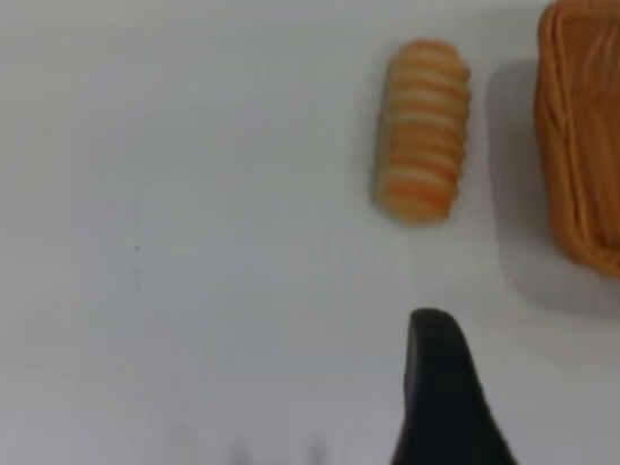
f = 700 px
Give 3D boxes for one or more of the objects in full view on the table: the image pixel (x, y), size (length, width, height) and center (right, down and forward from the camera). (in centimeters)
- bread loaf: [422, 135]; [13.8, 6.0, 4.1]; [8.1, -7.2, 51.1] cm

